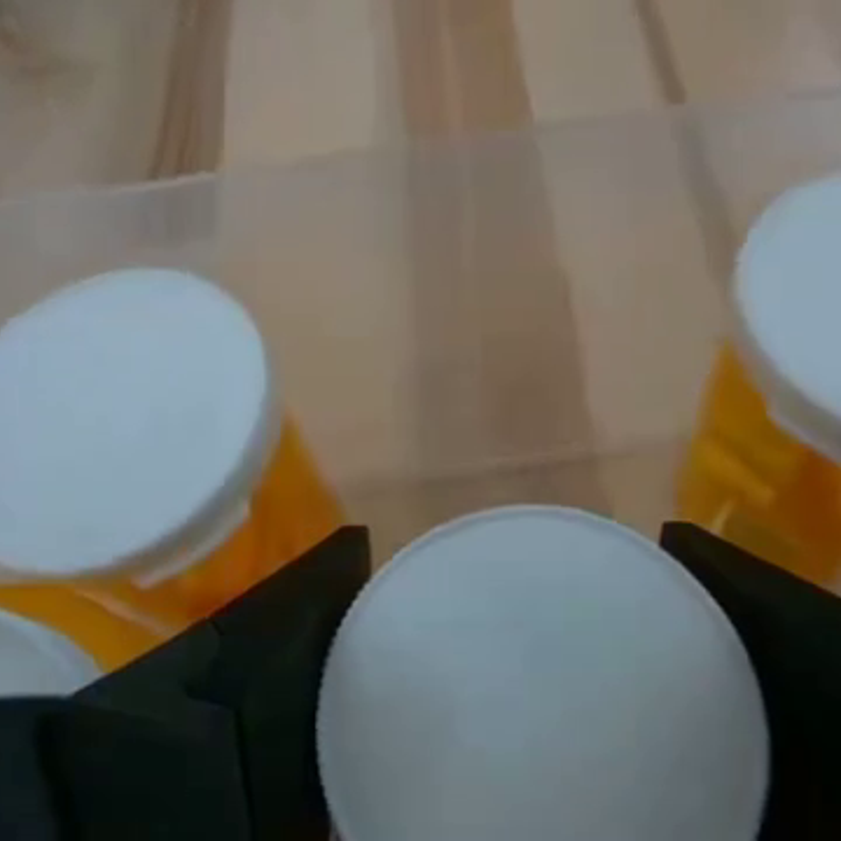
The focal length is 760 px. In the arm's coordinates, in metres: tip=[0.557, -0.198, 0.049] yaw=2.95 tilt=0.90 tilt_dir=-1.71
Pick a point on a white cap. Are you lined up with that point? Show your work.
White cap: at (545, 713)
Where the gripper would land, going straight down: (520, 645)
Offset right in the image ≈ -0.001 m
Offset up in the image ≈ -0.029 m
Image right, in the arm's axes = (cos(yaw), sin(yaw)) = (cos(2.95), sin(2.95)) = (-0.982, 0.190)
Image up, in the arm's axes = (-sin(yaw), cos(yaw)) = (-0.190, -0.982)
Move = offset right * image right + offset up * image up = -0.001 * (-0.982, 0.190) + (-0.029) * (-0.190, -0.982) = (0.006, 0.028) m
Goal = tip + move = (0.557, -0.198) + (0.006, 0.028) = (0.563, -0.170) m
Distance to move = sqrt(0.006^2 + 0.028^2) = 0.029 m
Lined up (within 0.02 m)? 0.029 >= 0.02, so no
